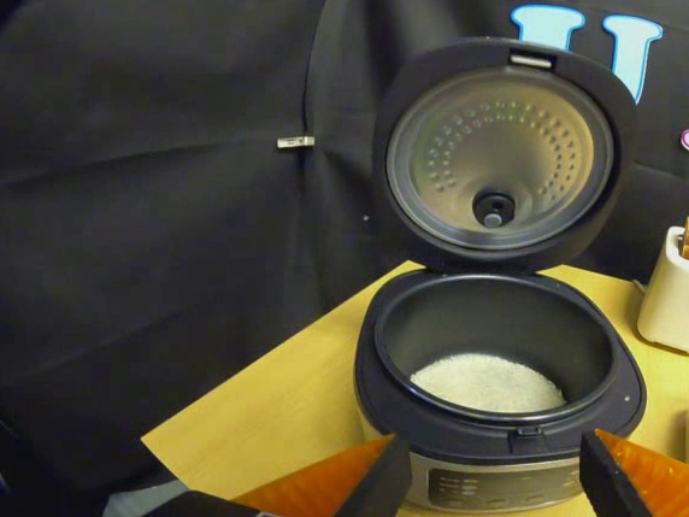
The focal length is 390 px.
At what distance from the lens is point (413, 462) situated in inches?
8.07

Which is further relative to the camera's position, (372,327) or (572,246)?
(572,246)

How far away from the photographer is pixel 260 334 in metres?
1.01

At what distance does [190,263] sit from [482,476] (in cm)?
76.5

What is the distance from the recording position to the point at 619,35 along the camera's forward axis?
504mm

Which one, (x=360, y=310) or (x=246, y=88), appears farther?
(x=246, y=88)

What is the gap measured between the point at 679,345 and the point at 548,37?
2.400 feet

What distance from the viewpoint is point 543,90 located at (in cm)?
24.0

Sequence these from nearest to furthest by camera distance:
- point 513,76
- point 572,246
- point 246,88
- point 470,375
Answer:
point 513,76 → point 572,246 → point 470,375 → point 246,88

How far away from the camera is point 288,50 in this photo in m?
0.83

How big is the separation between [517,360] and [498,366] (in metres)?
0.02

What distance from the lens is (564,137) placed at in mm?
270

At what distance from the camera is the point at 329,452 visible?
34.3 centimetres

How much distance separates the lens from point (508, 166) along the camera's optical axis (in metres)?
0.31

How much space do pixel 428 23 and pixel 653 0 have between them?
517 millimetres

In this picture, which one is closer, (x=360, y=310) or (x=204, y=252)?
(x=360, y=310)

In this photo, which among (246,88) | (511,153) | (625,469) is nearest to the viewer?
(625,469)

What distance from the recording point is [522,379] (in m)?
0.35

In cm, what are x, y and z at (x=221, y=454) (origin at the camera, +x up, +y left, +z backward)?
(-21.8, 15.2, -34.1)

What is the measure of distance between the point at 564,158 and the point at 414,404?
0.26 metres

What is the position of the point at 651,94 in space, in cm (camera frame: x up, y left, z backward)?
(39.0, -56.0, -51.2)

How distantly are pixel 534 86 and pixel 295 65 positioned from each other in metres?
0.80

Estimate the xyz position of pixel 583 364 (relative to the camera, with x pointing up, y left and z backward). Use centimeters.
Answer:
(-11.2, -20.7, -28.4)
